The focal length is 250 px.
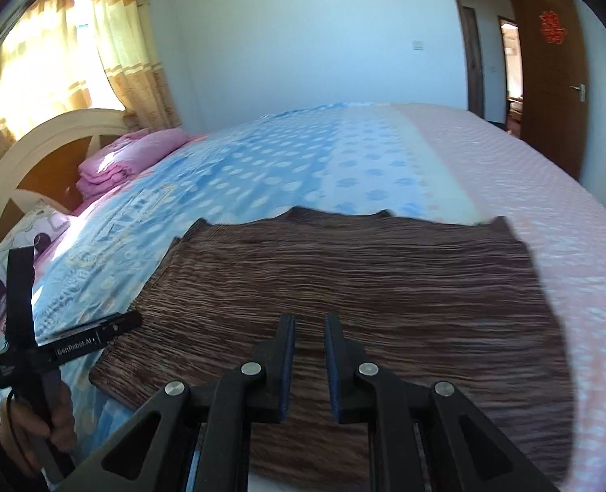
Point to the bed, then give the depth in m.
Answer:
(509, 172), 0.330 m

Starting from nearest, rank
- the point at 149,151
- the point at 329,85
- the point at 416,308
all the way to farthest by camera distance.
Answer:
1. the point at 416,308
2. the point at 149,151
3. the point at 329,85

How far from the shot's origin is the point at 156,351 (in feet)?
0.606

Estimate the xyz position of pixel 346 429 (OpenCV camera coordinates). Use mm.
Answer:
(25, 109, 117)

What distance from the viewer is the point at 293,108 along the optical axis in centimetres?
193.7

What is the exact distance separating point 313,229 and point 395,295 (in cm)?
12.6

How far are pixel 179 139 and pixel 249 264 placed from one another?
1.289 metres

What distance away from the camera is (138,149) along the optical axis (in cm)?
93.2

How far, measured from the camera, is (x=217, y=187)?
486mm

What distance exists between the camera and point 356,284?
0.205 meters

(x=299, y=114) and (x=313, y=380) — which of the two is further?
(x=299, y=114)

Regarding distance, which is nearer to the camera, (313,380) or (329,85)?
(313,380)

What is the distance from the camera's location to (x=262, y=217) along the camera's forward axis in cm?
33.5

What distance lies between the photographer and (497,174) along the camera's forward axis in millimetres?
330

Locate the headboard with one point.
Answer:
(40, 147)

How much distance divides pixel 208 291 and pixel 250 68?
223.0 centimetres

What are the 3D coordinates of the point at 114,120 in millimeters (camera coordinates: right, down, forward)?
(-1150, -784, 1058)

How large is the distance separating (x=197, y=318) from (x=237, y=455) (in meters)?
0.188

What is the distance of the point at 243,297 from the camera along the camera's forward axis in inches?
8.67

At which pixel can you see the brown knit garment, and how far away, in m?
[387, 285], 0.197 m
